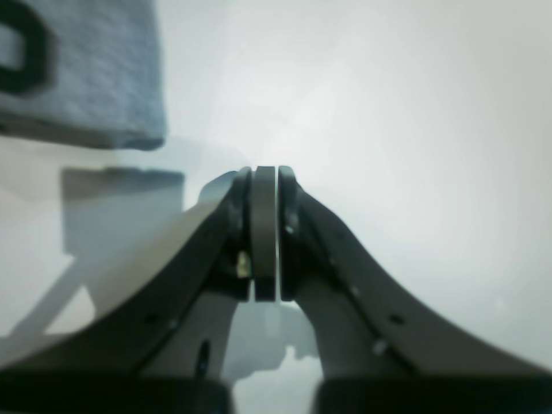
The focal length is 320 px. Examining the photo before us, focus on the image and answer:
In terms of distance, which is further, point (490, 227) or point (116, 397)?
point (490, 227)

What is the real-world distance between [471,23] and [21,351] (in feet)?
0.699

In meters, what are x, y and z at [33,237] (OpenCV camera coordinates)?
(-0.083, 0.010, 0.112)

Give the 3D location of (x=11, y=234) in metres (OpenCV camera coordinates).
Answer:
(-0.089, 0.009, 0.110)

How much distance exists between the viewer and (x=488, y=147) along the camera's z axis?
13.6 centimetres

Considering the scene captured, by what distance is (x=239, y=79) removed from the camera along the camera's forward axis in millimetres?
113

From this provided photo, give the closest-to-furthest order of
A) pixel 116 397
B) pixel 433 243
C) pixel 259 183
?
pixel 116 397, pixel 259 183, pixel 433 243

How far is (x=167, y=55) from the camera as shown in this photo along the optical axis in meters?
0.107

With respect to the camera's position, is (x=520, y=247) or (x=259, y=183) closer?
(x=259, y=183)

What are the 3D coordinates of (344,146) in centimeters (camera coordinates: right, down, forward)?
(2.7, -2.4, 12.4)

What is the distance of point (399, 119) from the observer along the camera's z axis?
12.6 centimetres

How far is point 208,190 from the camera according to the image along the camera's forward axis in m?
0.119

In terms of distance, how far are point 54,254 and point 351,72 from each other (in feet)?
0.414

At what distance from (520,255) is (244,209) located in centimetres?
14.6

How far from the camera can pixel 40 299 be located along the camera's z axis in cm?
11.6

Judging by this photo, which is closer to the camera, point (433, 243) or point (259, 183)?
point (259, 183)

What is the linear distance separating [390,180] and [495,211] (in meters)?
0.058

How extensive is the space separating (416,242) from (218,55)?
0.112 meters

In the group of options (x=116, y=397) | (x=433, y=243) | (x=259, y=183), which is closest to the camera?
(x=116, y=397)

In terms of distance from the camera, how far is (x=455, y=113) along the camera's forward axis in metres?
0.129

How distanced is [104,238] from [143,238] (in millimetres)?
13

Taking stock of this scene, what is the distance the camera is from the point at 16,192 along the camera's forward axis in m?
0.108

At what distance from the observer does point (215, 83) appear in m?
0.112
